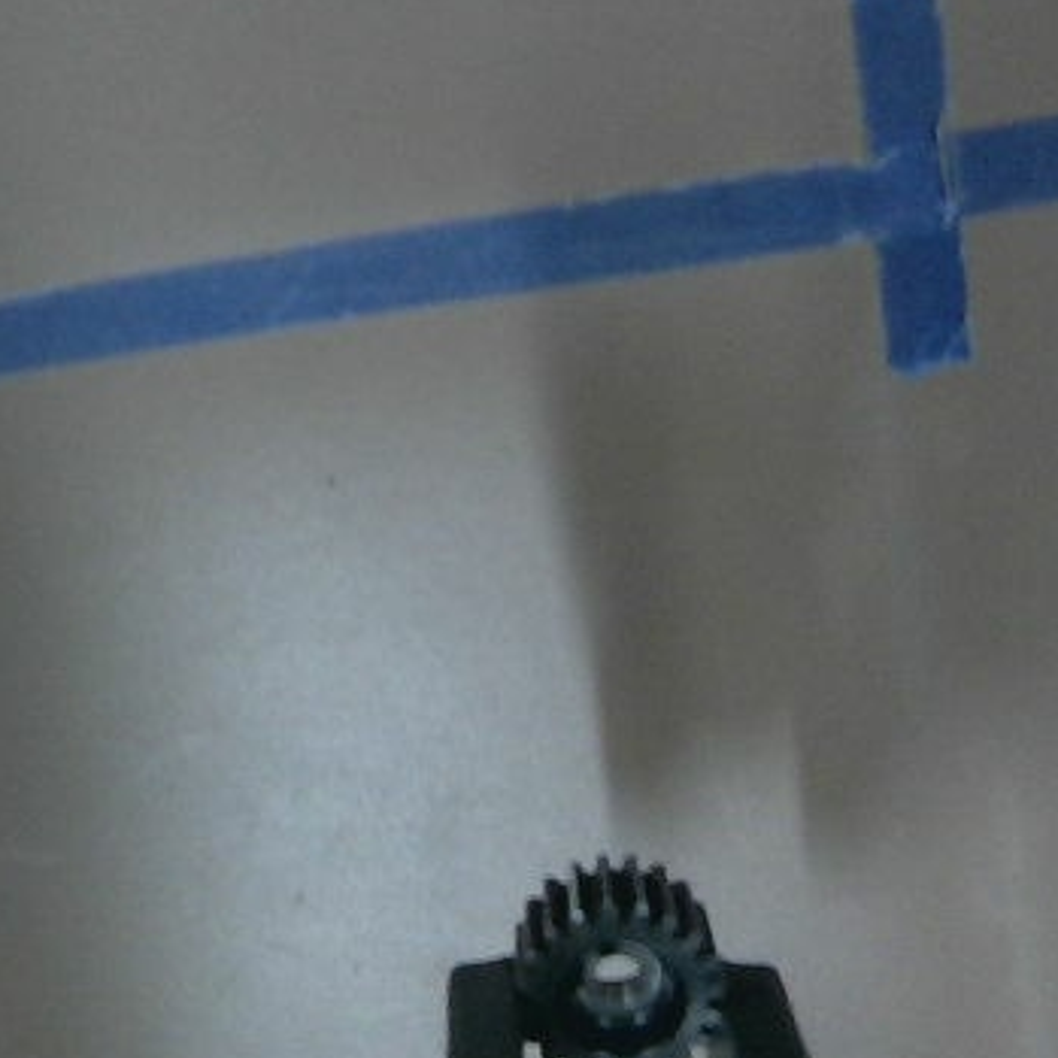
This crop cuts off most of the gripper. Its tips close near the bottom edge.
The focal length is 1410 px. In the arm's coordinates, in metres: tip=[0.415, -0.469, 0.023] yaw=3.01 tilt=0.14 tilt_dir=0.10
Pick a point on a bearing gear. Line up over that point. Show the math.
Bearing gear: at (619, 977)
Going straight down, the gripper lands at: (613, 1053)
Gap right in the picture ≈ 0.002 m
Gap up in the picture ≈ 0.011 m
Picture right, in the arm's axes = (cos(yaw), sin(yaw)) = (cos(3.01), sin(3.01)) = (-0.991, 0.131)
Picture up, in the arm's axes = (-sin(yaw), cos(yaw)) = (-0.131, -0.991)
Move = gap right · picture right + gap up · picture up = 0.002 · (-0.991, 0.131) + 0.011 · (-0.131, -0.991) = (-0.003, -0.011) m
Target = tip + move = (0.415, -0.469) + (-0.003, -0.011) = (0.412, -0.480) m
Length of the move = √((-0.003)² + (-0.011)²) = 0.011 m
Lined up to begin with (within 0.02 m)? 0.011 < 0.02, so yes
